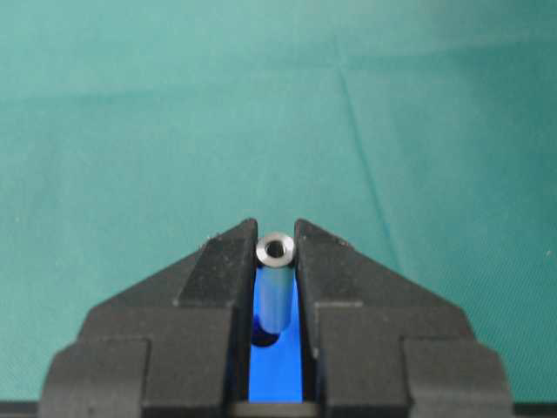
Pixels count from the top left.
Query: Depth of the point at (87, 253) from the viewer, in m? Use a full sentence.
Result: The camera is separated from the point at (87, 253) by 0.275 metres.
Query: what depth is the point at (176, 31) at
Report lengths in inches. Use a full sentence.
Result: The depth of the point at (176, 31) is 14.0 inches.
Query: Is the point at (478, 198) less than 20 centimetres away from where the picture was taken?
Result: No
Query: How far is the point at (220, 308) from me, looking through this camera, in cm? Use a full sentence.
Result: From the lens, the point at (220, 308) is about 9.5 centimetres away.
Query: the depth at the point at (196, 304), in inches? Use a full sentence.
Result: The distance from the camera to the point at (196, 304) is 3.8 inches.
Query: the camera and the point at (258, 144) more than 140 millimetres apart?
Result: Yes
